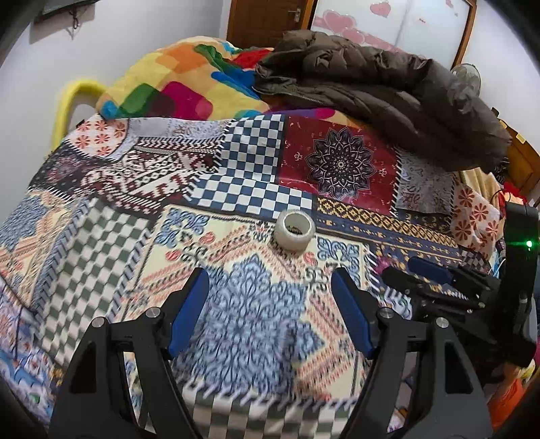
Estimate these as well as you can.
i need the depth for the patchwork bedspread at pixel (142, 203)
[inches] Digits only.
8.7
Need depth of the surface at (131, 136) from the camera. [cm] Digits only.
36.1
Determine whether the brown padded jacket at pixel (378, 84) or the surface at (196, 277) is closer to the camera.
surface at (196, 277)
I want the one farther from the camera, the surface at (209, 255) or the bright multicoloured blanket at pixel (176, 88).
bright multicoloured blanket at pixel (176, 88)
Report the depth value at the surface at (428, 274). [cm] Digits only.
17.0
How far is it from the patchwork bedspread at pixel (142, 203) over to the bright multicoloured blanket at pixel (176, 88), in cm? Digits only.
30.6
